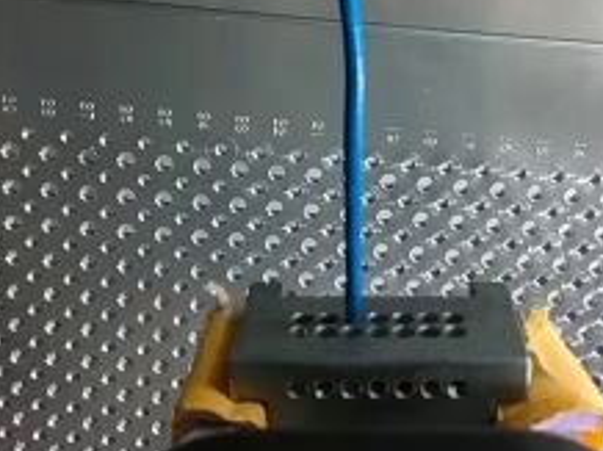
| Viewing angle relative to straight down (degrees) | 19 |
